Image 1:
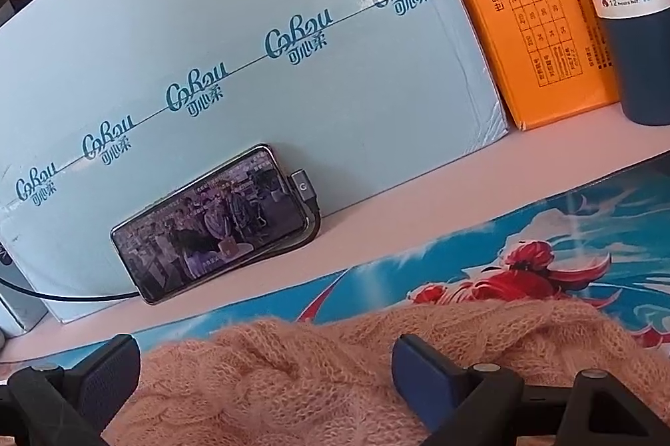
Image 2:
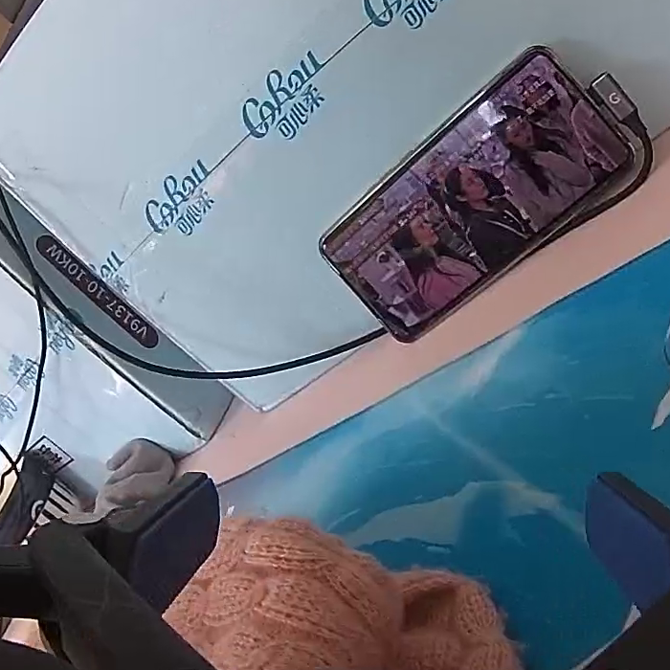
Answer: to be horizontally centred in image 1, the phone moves right.
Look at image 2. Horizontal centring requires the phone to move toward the left.
